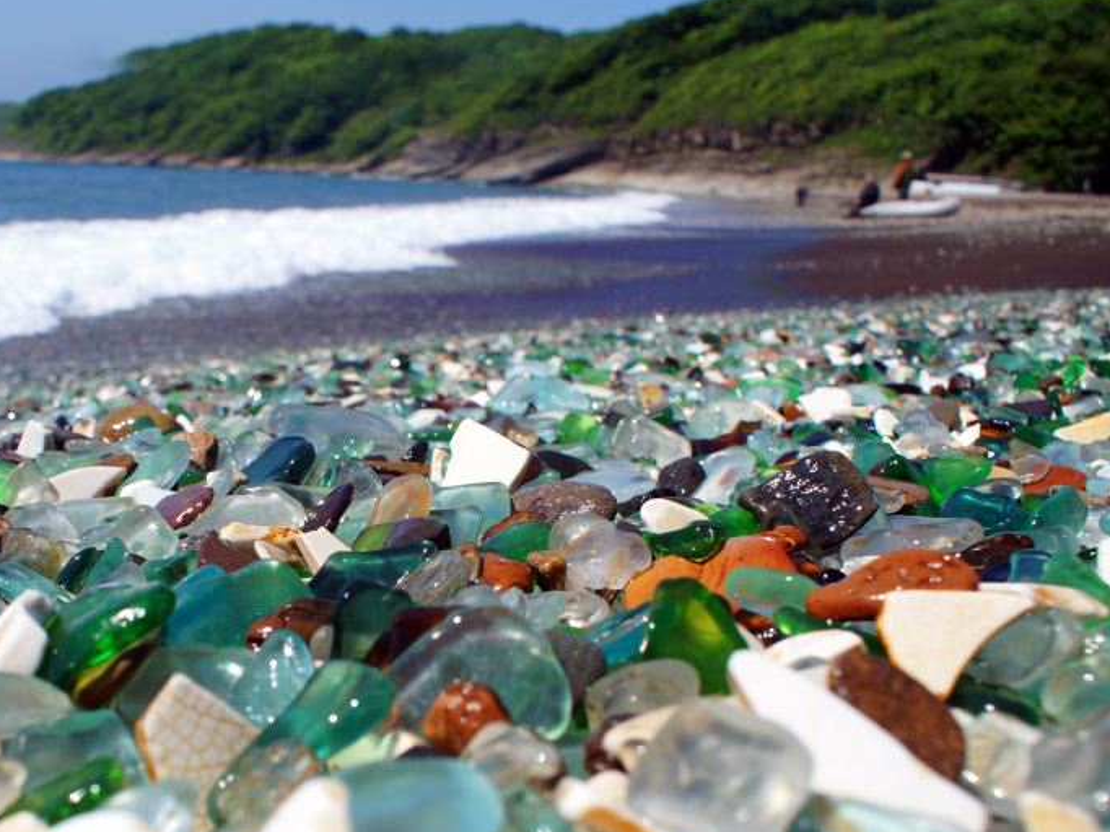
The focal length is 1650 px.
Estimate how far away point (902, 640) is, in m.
0.291
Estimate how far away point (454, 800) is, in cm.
23.8
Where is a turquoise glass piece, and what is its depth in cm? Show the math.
Pixel: (485, 665)
Edge pixels: (399, 656), (568, 683)
Apparent size = √((568 − 399)² + (683 − 656)²) = 171 px
Real size ≈ 3.0 cm
Distance from the camera = focal length × real size ÷ apparent size = 1650 × 3.0 ÷ 171 = 28.9 cm
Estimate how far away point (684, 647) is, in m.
0.298
